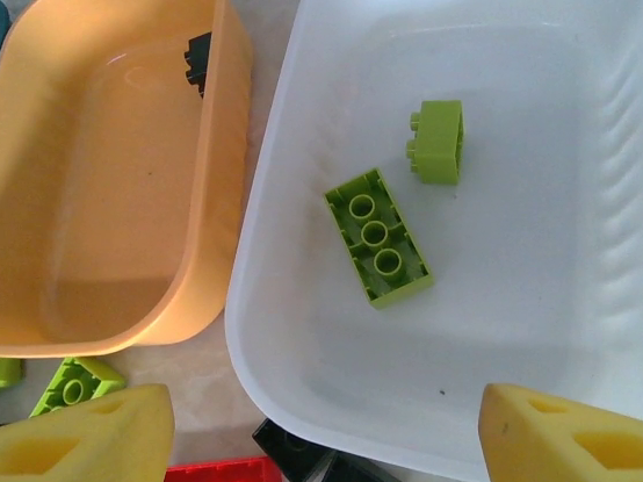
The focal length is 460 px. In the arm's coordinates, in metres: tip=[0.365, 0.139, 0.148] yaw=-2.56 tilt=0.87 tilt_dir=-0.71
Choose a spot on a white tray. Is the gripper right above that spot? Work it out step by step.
White tray: at (579, 336)
Where the gripper would land: (414, 411)
Gap right in the picture ≈ 0.075 m
Gap up in the picture ≈ 0.031 m
Picture right, in the arm's axes = (cos(yaw), sin(yaw)) = (cos(-2.56), sin(-2.56)) = (-0.836, -0.549)
Picture up, in the arm's axes = (-sin(yaw), cos(yaw)) = (0.549, -0.836)
Move = gap right × picture right + gap up × picture up = 0.075 × (-0.836, -0.549) + 0.031 × (0.549, -0.836) = (-0.046, -0.067) m
Target = tip + move = (0.365, 0.139) + (-0.046, -0.067) = (0.319, 0.072) m
Distance to move = √((-0.046)² + (-0.067)²) = 0.081 m
Lined up (within 0.02 m)? 0.081 ≥ 0.02, so no
